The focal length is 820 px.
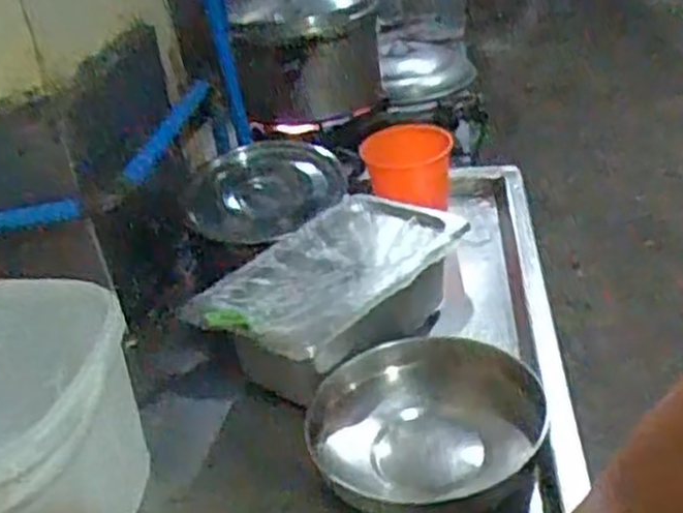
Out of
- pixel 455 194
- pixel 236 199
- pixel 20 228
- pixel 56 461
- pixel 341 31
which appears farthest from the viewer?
pixel 341 31

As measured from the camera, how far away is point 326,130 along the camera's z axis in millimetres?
1456

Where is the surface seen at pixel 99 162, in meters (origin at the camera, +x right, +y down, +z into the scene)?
(-0.240, -0.093, 0.830)

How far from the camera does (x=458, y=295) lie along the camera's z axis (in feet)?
2.905

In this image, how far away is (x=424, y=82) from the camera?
6.073 feet

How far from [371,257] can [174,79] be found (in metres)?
0.528

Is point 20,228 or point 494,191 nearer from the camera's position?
point 20,228

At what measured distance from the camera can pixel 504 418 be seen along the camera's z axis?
730mm

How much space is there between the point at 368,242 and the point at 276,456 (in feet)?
0.803

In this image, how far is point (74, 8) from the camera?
0.851 meters

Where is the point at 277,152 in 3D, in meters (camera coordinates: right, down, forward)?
(-0.079, -0.129, 1.025)

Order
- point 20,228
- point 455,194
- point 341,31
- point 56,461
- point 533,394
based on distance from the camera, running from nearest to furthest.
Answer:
point 56,461, point 533,394, point 20,228, point 455,194, point 341,31

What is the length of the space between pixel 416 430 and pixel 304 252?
0.217 m

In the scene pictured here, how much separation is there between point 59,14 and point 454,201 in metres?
0.520

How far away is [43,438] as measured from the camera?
541 millimetres

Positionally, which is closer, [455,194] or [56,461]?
[56,461]

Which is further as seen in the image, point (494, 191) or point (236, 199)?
point (494, 191)

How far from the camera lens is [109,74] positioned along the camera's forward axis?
94.3 centimetres

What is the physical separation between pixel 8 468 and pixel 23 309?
0.205 meters

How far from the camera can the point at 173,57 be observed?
117.4cm

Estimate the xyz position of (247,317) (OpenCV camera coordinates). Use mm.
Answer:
(-85, 55, 749)

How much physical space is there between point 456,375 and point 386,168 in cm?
35.9

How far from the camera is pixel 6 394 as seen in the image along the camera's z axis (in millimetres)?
740
